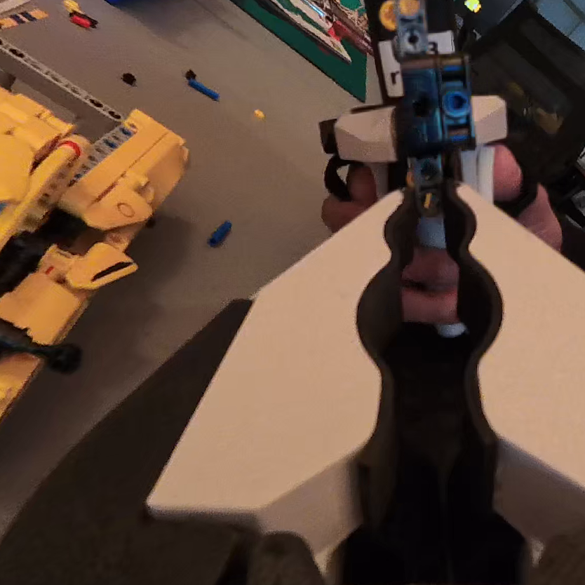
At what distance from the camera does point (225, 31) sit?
23.47 inches

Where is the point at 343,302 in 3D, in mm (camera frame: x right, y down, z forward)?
(9, 1, 95)

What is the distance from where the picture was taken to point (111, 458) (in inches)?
3.12

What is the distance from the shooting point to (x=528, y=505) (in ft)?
0.220

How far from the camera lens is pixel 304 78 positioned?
0.656 metres

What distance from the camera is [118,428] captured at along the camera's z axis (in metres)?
0.083

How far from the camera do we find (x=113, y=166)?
22.7 cm

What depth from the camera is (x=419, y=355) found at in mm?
304

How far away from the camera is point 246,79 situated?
0.526m

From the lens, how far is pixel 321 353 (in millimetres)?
87
